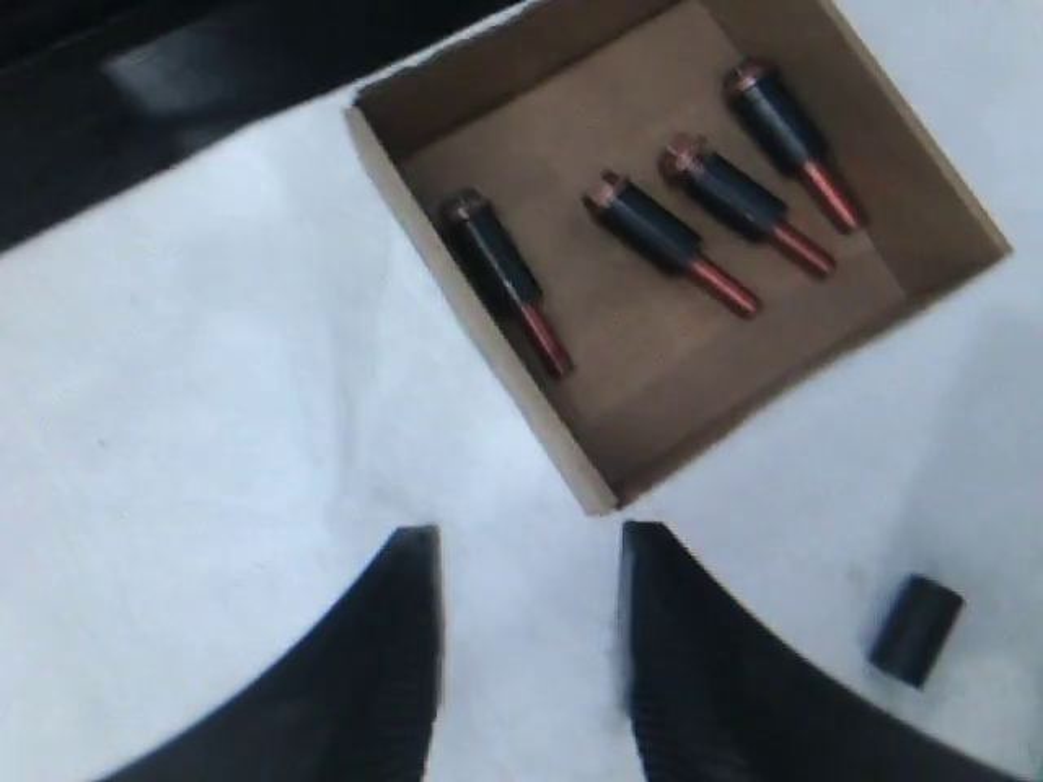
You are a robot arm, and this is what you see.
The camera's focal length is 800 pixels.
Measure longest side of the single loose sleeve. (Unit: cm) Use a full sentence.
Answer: The length of the single loose sleeve is about 3.4 centimetres.
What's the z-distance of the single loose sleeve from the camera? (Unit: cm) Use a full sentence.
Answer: As far as I can tell, the single loose sleeve is 26.6 centimetres from the camera.
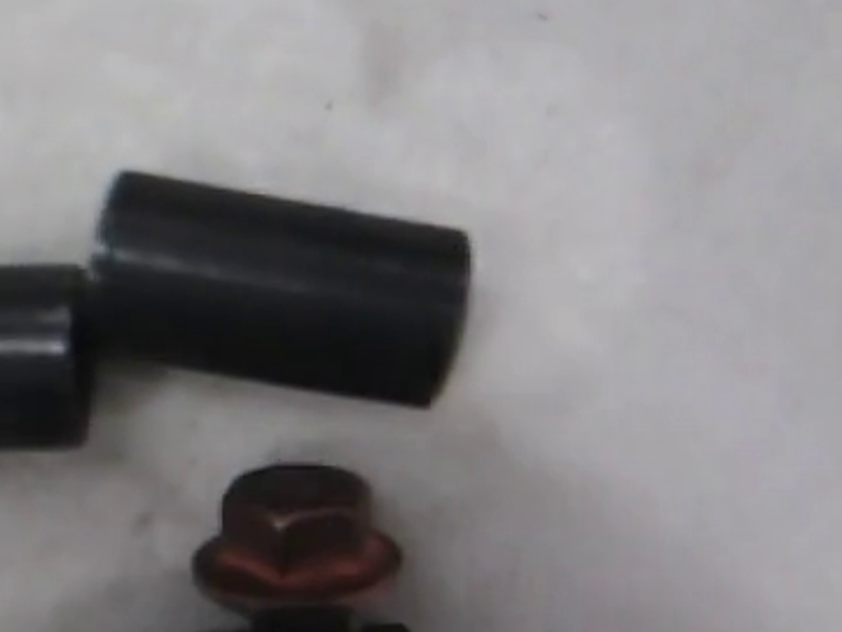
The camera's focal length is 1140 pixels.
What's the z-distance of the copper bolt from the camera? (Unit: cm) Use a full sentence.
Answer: As far as I can tell, the copper bolt is 9.6 centimetres from the camera.
